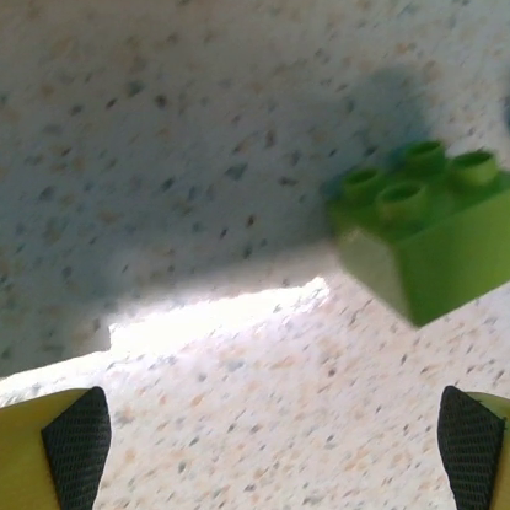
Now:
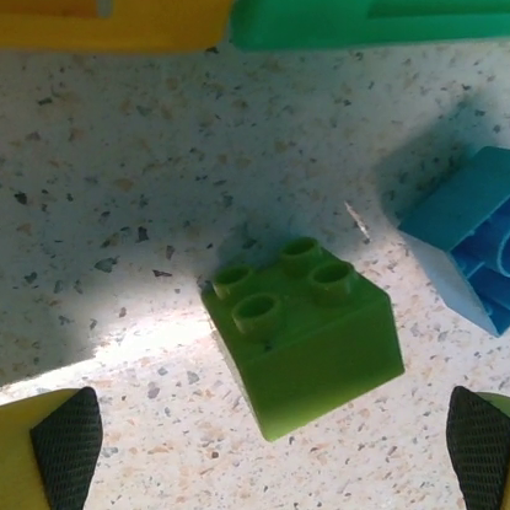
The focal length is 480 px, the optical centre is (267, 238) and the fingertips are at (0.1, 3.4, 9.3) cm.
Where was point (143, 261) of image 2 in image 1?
[270, 168]
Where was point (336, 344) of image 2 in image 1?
[481, 228]
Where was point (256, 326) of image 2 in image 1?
[405, 210]
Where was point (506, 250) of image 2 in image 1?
out of view
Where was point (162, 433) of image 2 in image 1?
[284, 348]
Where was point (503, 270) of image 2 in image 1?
out of view
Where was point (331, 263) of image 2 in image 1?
[465, 153]
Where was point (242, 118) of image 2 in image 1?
[365, 19]
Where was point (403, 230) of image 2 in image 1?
out of view
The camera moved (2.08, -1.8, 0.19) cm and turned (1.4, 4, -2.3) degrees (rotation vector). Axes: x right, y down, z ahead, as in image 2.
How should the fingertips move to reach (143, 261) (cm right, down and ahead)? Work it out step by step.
Same point in image 1: (270, 168)
Lens distortion: small
With the camera's turn undone = (270, 168) rotated by (-1.4, -4, 2.3) degrees = (239, 179)
Disparity in x = 239 - 143 = 96 px
Pixels from centre = 239 - 267 = -28 px
Depth = (focal length * move right - pixels from centre * move ahead) / disparity = (480 * 2.08 - (-28) * 0.19) / 96 = (998.4 - (-5.32)) / 96 = 1003.72 / 96 = 10.5 cm
Right of the camera = (x - centre x) * depth / focal length = (143 - 267) * 10.5 / 480 = -2.7 cm
Down from the camera = (y - centre y) * depth / focal length = (261 - 238) * 10.5 / 480 = 0.5 cm
From the fingertips = (right, down, depth) - fingertips = (-2.7, 0.5, 10.5) - (0.1, 3.4, 9.3) = (-2.8, -2.9, 1.2) cm
If I closed now, would that point be between the fingertips? no
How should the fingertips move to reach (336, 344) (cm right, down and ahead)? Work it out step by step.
Same point in image 1: (481, 228)
Lens distortion: small
With the camera's turn undone = (481, 228) rotated by (-1.4, -4, 2.3) degrees = (442, 248)
Disparity in x = 442 - 336 = 106 px
Pixels from centre = 442 - 267 = 175 px
Depth = (focal length * move right - pixels from centre * move ahead) / disparity = (480 * 2.08 - 175 * 0.19) / 106 = (998.4 - 33.25) / 106 = 965.15 / 106 = 9.1 cm
Right of the camera = (x - centre x) * depth / focal length = (336 - 267) * 9.1 / 480 = 1.3 cm
Down from the camera = (y - centre y) * depth / focal length = (344 - 238) * 9.1 / 480 = 2.0 cm
From the fingertips = (right, down, depth) - fingertips = (1.3, 2.0, 9.1) - (0.1, 3.4, 9.3) = (1.2, -1.4, -0.2) cm
If I closed now, would that point be between the fingertips? maybe
